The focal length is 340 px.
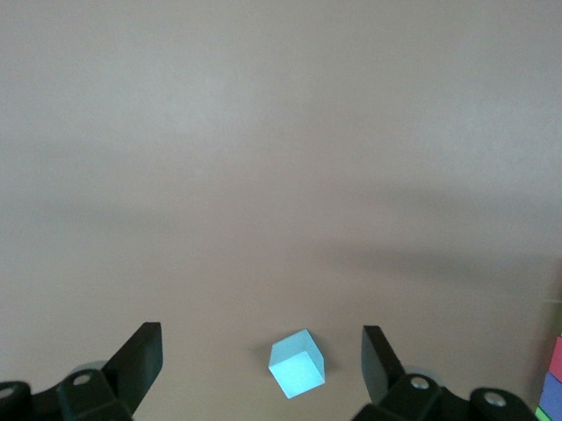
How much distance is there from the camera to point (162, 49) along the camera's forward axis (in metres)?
0.47

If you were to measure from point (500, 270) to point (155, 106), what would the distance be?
1.820 feet

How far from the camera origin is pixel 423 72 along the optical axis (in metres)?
0.45

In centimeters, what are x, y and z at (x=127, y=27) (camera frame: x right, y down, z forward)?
(-21.3, -25.6, 46.1)

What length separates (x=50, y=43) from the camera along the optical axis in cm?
47.1

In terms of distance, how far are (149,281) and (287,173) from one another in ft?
0.91

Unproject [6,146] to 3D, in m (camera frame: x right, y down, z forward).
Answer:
(-0.414, -0.101, 0.505)

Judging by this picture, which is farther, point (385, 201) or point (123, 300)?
point (123, 300)

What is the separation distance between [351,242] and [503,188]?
8.87 inches

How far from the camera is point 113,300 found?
1.793 feet

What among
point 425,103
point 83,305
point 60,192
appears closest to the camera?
point 425,103

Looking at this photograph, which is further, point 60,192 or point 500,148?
point 60,192

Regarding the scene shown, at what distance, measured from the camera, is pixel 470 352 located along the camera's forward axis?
1.734 ft

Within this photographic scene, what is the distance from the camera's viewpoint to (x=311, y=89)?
46.4cm

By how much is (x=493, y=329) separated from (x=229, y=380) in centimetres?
42.7

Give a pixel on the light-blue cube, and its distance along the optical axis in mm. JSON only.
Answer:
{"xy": [298, 363], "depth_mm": 482}

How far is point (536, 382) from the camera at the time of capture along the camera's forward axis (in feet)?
1.75

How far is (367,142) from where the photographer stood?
47.4 centimetres
